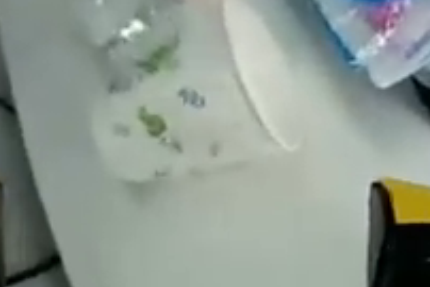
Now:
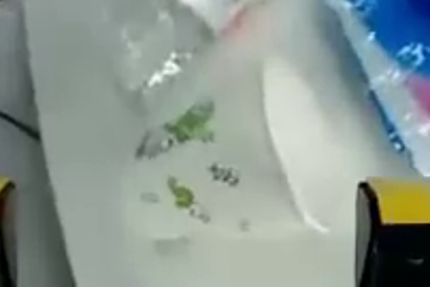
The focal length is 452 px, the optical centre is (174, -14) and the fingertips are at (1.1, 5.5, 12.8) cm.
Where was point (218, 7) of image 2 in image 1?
out of view
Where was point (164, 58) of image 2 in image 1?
[131, 16]
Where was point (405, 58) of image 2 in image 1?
out of view
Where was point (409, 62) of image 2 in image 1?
out of view
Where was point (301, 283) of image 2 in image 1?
[276, 210]
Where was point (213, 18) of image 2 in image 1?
out of view
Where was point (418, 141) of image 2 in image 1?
[372, 60]
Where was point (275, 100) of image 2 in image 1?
[239, 41]
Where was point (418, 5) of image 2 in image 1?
out of view
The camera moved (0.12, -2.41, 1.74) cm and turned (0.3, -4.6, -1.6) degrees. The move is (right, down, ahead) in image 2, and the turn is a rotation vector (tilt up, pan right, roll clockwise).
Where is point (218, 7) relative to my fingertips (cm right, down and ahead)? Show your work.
Same point in image 1: out of view, so can't triangulate
Depth by eye ≈ 25.9 cm
Right of the camera = (x − centre x) × depth ÷ focal length = (218 − 174) × 25.9 ÷ 452 = 2.5 cm
Down from the camera = (y − centre y) × depth ÷ focal length = (7 − (-14)) × 25.9 ÷ 452 = 1.2 cm
From the fingertips = (right, down, depth) − fingertips = (2.5, 1.2, 25.9) − (1.1, 5.5, 12.8) = (1.4, -4.3, 13.1) cm
Between the fingers? no
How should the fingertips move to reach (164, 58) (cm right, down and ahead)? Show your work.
Same point in image 1: (131, 16)
Lens distortion: small
Corrected for the turn = (131, 16) rotated by (-0.3, 4.6, 1.6) degrees = (167, 18)
Shift in y = 18 − 58 = -40 px
Pixels from centre = 18 − (-14) = 32 px
Depth = (focal length × move down − pixels from centre × move ahead) ÷ shift = (452 × (-2.41) − 32 × 1.74) ÷ (-40) = (-1089.32 − 55.68) ÷ (-40) = -1145 ÷ (-40) = 28.6 cm
Right of the camera = (x − centre x) × depth ÷ focal length = (164 − 174) × 28.6 ÷ 452 = -0.6 cm
Down from the camera = (y − centre y) × depth ÷ focal length = (58 − (-14)) × 28.6 ÷ 452 = 4.6 cm
From the fingertips = (right, down, depth) − fingertips = (-0.6, 4.6, 28.6) − (1.1, 5.5, 12.8) = (-1.7, -0.9, 15.8) cm
Between the fingers? no
